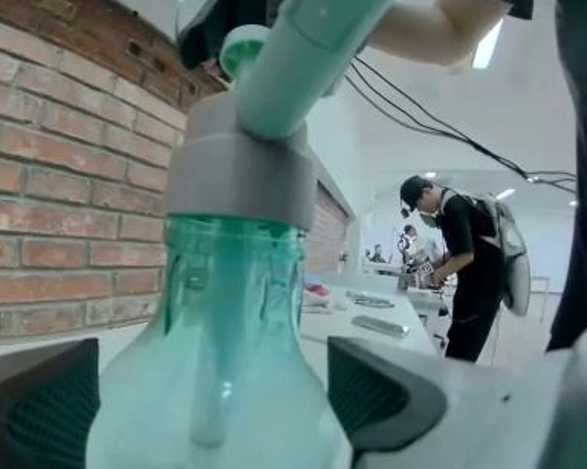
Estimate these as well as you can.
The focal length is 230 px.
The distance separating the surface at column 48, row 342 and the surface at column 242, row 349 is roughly 17 inches.
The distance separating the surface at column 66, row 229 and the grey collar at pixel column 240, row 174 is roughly 16 inches.
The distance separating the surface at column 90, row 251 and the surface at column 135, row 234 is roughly 4 inches.
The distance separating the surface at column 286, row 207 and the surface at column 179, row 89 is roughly 24 inches.
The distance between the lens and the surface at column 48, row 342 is 8 inches.
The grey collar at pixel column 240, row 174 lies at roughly 3 inches from the camera.
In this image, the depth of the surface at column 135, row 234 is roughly 16 inches.
